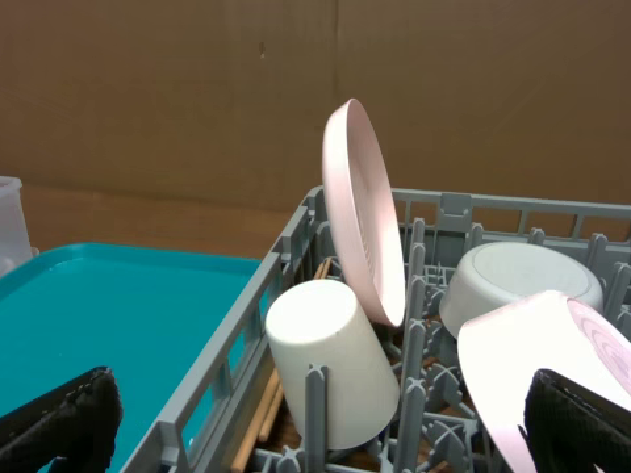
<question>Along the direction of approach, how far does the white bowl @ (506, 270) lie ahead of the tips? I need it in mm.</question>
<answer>200 millimetres along the approach axis.</answer>
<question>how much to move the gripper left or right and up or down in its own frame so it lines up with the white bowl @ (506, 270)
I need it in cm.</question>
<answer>Move 13.4 centimetres right and 8.0 centimetres down.</answer>
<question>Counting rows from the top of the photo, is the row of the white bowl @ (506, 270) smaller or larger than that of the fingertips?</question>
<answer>The row number is smaller for the white bowl @ (506, 270).</answer>
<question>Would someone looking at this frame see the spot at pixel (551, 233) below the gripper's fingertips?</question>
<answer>No.</answer>
